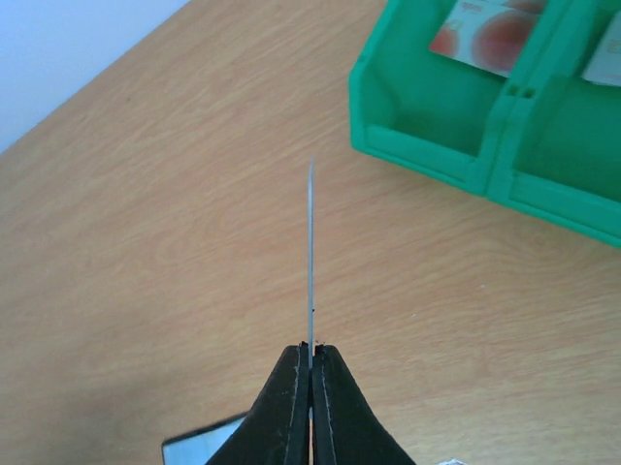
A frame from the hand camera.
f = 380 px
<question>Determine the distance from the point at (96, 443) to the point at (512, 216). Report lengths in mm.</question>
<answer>In the real scene, the point at (96, 443) and the point at (512, 216) are separated by 528 millimeters, point to point.</answer>
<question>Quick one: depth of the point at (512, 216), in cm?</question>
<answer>In camera coordinates, the point at (512, 216) has a depth of 28.8 centimeters.</answer>
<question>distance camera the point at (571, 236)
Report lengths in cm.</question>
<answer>The point at (571, 236) is at a depth of 26.7 centimeters.</answer>
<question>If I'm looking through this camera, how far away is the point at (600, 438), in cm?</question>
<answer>The point at (600, 438) appears at a camera distance of 24.0 centimeters.</answer>
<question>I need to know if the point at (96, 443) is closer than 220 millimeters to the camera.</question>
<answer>No</answer>
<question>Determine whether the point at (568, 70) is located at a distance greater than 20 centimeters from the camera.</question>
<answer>Yes</answer>
